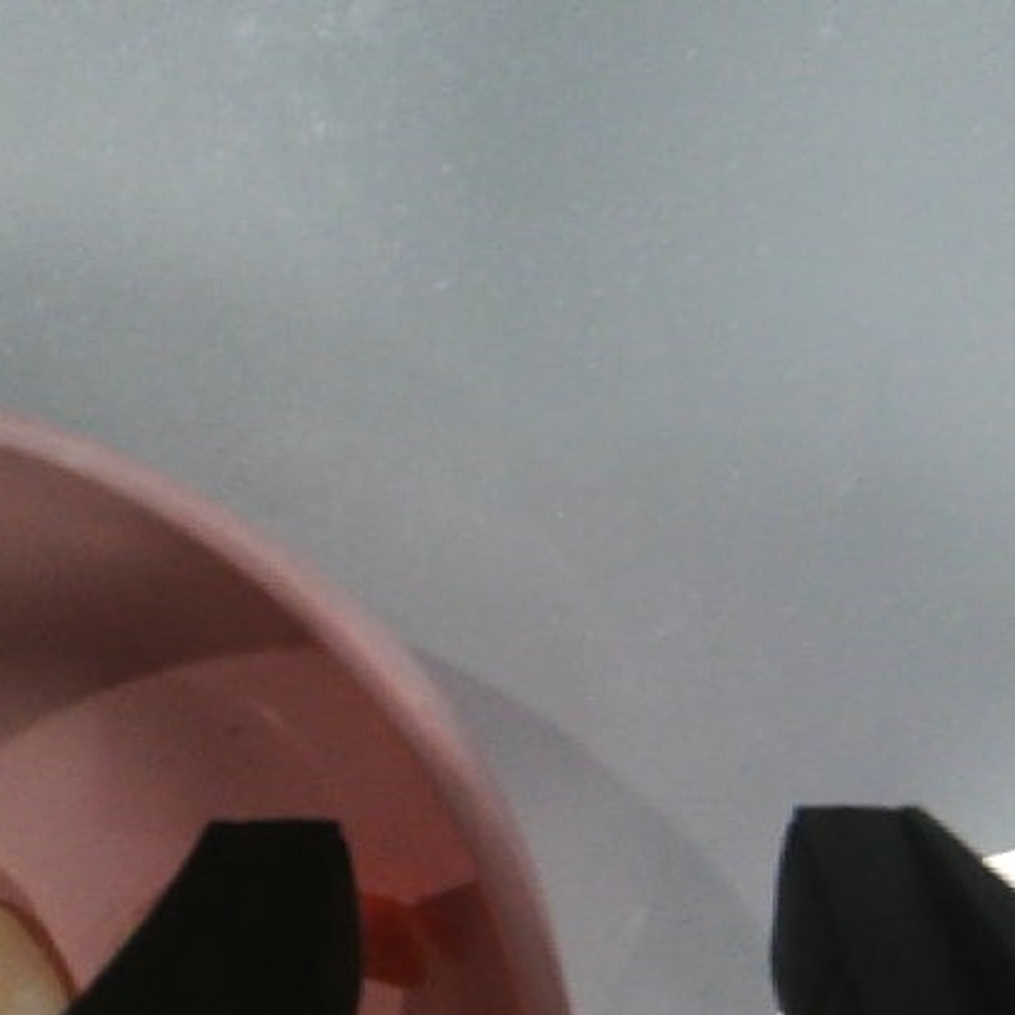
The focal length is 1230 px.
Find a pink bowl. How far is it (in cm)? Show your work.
Location: (28, 661)
Edges: (77, 979), (282, 553)
Span in pixels = sqrt((282 - 77)^2 + (979 - 553)^2) = 473 px
Real span ≈ 6.0 cm
Depth = focal length * real span / span in pixels = 1230 * 6.0 / 473 = 15.6 cm
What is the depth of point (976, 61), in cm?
15.5
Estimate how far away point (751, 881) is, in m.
0.17
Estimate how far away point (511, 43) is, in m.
0.16
